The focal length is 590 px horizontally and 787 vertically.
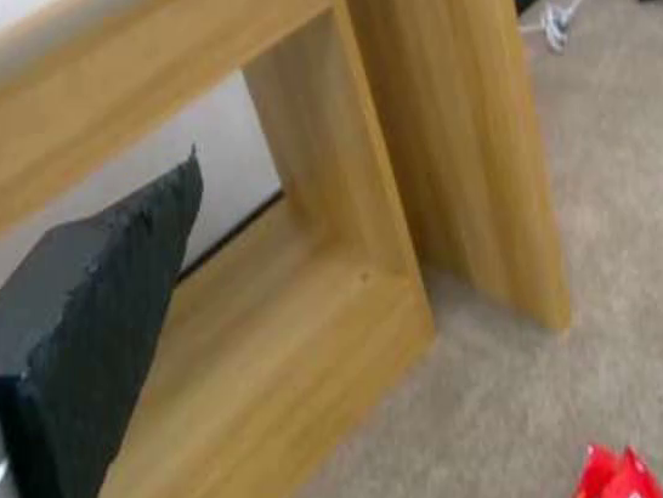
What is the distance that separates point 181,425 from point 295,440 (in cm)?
15.1

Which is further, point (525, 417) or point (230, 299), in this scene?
point (230, 299)

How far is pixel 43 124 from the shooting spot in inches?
21.30

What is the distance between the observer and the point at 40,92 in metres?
0.53

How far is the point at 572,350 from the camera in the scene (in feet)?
2.33

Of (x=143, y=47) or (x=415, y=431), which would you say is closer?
(x=143, y=47)

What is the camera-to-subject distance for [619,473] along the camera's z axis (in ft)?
1.79

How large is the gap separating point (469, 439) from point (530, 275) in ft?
0.56

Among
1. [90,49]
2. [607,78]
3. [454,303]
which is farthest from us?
[607,78]

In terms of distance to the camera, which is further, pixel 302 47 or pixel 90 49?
pixel 302 47

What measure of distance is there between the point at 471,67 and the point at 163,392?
0.53m

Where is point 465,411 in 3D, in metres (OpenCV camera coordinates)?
(0.168, 0.149, 0.729)

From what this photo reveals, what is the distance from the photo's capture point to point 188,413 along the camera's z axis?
0.80m

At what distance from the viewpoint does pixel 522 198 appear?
671 mm

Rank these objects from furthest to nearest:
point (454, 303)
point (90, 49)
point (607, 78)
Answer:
point (607, 78)
point (454, 303)
point (90, 49)

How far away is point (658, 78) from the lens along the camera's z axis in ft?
3.36

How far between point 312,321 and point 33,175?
38.4cm

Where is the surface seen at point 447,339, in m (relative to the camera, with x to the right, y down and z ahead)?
(0.164, 0.094, 0.822)

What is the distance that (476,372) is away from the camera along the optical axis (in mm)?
760

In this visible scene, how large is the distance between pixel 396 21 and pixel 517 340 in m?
0.35

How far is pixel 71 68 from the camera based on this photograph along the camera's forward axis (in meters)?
0.54

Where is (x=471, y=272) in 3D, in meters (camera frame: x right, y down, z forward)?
(0.207, 0.025, 0.849)

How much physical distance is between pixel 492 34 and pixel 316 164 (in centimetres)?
36.3
